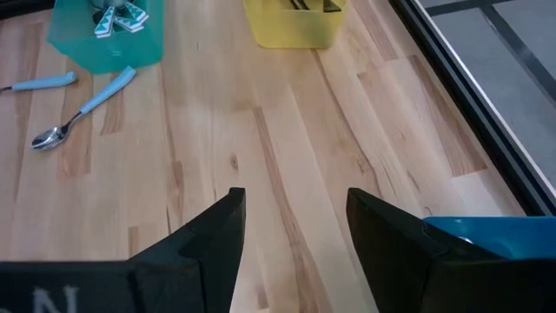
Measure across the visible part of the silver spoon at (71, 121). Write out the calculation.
True size ≈ 15.4 cm
Opposite edges: (36, 149), (135, 73)
Size in pixels = √((135 - 36)² + (149 - 73)²) = 125 px
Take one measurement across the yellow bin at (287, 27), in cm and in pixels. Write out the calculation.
True size ≈ 11.5 cm
Opposite edges: (250, 24), (340, 24)
Size in pixels = 340 - 250 = 90 px
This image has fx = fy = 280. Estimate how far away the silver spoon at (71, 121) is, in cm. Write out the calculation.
Depth = focal length · true size / size in pixels = 280 · 15.4 / 125 = 34.5 cm
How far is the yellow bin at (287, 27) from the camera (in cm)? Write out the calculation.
Depth = focal length · true size / size in pixels = 280 · 11.5 / 90 = 35.8 cm
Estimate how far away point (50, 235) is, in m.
0.307
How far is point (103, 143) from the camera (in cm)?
35.3
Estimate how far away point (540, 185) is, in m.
0.275
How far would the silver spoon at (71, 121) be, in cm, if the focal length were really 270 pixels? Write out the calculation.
Depth = focal length · true size / size in pixels = 270 · 15.4 / 125 = 33.3 cm
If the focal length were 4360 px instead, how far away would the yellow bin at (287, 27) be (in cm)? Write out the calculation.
Depth = focal length · true size / size in pixels = 4360 · 11.5 / 90 = 557.1 cm
